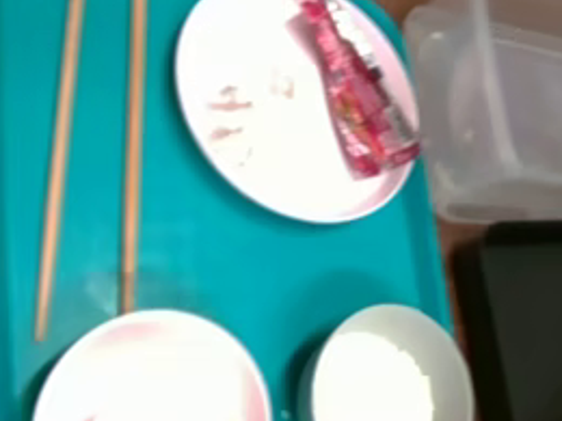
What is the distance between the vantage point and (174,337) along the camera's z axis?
15.24 inches

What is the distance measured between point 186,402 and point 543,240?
0.338 meters

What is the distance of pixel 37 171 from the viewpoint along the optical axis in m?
0.426

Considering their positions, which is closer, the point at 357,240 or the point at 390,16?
the point at 357,240

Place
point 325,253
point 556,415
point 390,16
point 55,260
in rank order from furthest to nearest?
point 390,16 → point 556,415 → point 325,253 → point 55,260

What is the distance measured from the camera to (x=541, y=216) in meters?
0.566

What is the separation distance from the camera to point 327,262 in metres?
0.488

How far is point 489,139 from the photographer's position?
1.556 ft

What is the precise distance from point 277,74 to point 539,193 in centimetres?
20.8

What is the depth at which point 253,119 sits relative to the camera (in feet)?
1.606

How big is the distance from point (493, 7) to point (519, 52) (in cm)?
7.2

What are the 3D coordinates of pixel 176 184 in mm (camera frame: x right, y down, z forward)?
(-64, -16, 458)

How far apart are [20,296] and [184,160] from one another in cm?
12.9

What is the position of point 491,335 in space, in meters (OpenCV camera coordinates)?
(0.155, 0.092, 0.496)

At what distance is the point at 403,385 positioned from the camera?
466mm

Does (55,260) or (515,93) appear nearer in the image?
(55,260)

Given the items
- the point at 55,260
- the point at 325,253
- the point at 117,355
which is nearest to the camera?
the point at 117,355

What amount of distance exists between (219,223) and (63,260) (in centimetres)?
9.7

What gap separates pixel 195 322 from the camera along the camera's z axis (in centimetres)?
38.4

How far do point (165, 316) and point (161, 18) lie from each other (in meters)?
0.214

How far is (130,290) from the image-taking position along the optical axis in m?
0.423

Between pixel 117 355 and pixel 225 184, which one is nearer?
pixel 117 355

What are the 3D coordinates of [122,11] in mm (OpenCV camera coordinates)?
(-100, -127, 479)
